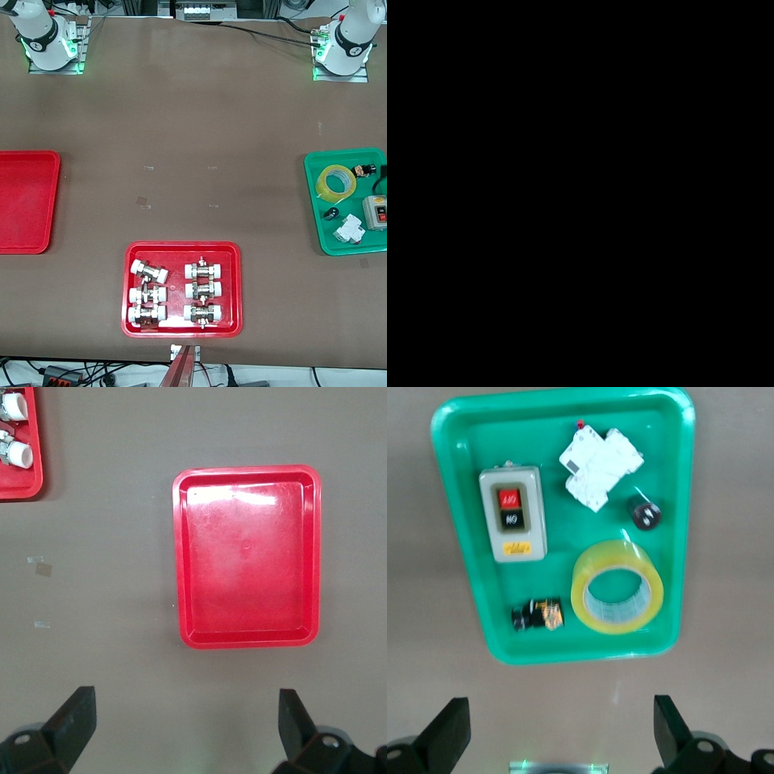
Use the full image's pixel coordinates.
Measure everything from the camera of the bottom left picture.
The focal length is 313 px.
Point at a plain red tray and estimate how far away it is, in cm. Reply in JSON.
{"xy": [178, 565], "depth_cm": 57.4}
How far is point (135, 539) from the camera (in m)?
0.600
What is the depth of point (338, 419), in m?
0.559
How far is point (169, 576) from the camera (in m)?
0.610
